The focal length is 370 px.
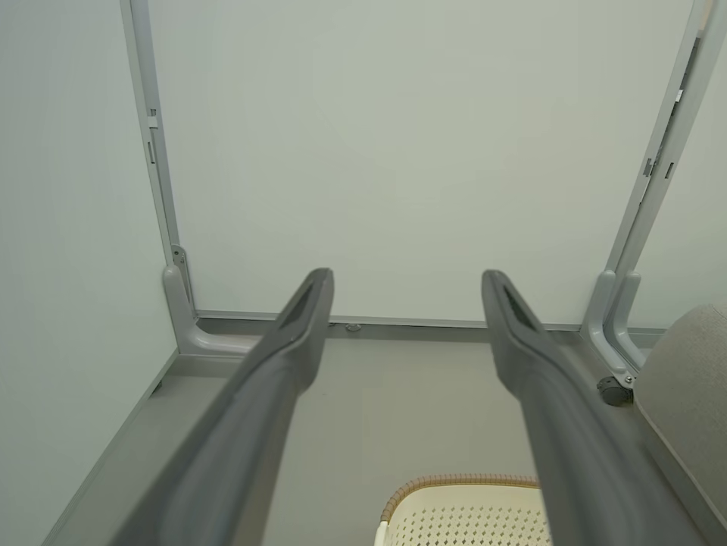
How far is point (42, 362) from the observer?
0.431 meters

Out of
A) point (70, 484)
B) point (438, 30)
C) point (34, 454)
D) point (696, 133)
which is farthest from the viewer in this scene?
point (696, 133)

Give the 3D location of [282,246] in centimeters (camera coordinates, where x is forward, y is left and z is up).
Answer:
(79.7, 16.8, 5.5)

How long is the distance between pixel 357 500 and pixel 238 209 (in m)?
0.565

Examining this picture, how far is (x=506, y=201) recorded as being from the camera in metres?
0.745

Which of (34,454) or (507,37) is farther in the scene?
(507,37)

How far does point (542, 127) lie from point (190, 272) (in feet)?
2.566

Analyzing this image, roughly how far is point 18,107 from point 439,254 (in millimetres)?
678

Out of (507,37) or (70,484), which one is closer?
(70,484)

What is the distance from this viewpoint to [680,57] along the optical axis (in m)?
0.614

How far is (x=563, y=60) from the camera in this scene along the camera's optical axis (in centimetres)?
62.4

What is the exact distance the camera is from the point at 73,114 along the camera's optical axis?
44.2 cm

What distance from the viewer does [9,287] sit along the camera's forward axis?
0.384 m

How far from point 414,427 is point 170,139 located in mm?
704

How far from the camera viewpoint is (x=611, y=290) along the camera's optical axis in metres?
0.822

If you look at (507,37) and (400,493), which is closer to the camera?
(400,493)

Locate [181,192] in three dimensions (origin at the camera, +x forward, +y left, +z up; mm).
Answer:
(746, 353, 156)

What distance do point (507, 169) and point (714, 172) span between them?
1.523ft

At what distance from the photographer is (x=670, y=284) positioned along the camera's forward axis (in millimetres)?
831

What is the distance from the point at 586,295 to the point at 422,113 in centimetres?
58.0

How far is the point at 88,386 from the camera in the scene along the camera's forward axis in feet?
1.679

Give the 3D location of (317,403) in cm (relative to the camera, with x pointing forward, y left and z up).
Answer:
(75.0, 8.8, -25.7)

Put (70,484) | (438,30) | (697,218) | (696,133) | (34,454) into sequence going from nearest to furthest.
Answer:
(34,454) → (70,484) → (438,30) → (696,133) → (697,218)
